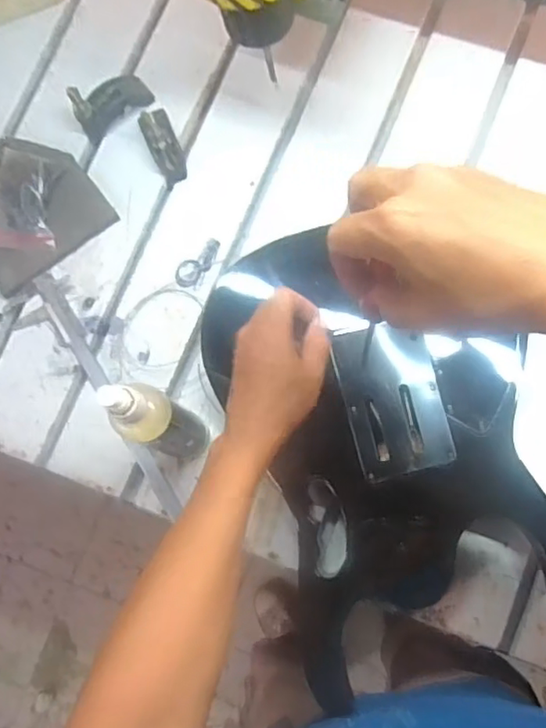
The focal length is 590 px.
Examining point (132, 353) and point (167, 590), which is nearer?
point (167, 590)

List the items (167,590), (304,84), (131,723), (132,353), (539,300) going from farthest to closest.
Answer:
(304,84) → (132,353) → (167,590) → (131,723) → (539,300)

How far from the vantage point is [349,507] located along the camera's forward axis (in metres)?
0.526

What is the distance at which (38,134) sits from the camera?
0.788 metres

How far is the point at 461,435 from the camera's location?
51.9 centimetres

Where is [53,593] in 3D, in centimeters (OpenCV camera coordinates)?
(-51.9, 57.7, 143.4)

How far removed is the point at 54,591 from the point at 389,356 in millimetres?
1233

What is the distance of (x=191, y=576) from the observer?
37.8 cm

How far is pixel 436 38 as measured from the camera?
729 mm

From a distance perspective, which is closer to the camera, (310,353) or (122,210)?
(310,353)

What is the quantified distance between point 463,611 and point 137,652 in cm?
33.1

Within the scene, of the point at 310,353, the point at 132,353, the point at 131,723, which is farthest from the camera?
the point at 132,353

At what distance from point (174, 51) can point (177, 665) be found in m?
0.697

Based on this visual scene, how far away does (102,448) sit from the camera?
64.4 cm

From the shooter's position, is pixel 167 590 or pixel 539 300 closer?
pixel 539 300

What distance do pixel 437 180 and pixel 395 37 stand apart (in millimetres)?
537

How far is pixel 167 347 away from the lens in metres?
0.669

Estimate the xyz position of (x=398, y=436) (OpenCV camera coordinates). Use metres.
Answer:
(0.120, 0.073, 0.527)

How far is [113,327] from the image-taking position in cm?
68.7

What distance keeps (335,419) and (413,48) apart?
459 mm

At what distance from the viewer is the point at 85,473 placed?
64.0cm

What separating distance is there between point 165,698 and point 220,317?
358 mm

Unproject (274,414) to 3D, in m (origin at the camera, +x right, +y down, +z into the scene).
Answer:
(0.006, 0.046, 0.466)
